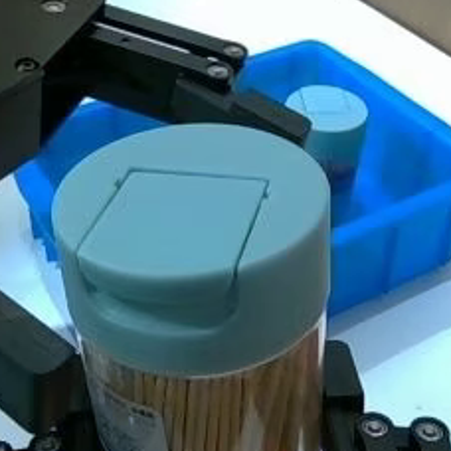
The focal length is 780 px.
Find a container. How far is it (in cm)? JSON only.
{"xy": [188, 226], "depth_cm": 12.0}
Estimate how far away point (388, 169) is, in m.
0.515
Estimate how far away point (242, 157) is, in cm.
13.7
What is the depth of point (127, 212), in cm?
12.4
